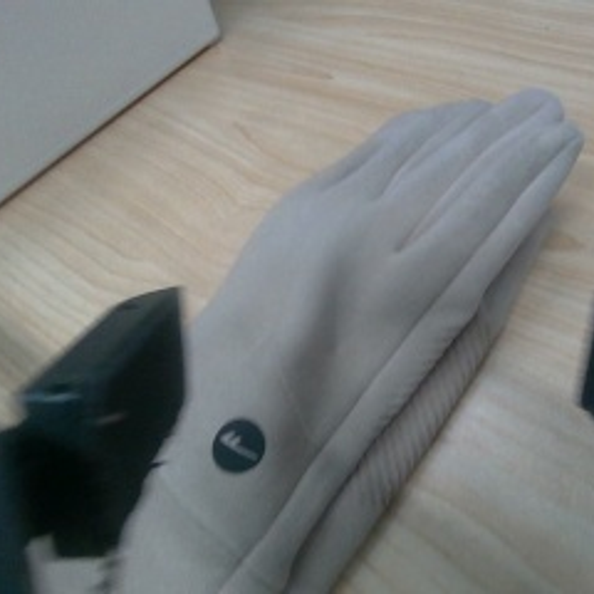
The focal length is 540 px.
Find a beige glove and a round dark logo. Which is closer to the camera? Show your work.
Beige glove: pixel (372, 261), depth ≈ 17.0 cm
Round dark logo: pixel (238, 446), depth ≈ 14.5 cm
Compare the depths: 14.5 < 17.0
Answer: round dark logo
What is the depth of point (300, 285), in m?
0.166
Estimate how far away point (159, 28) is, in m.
0.322
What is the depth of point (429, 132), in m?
0.204
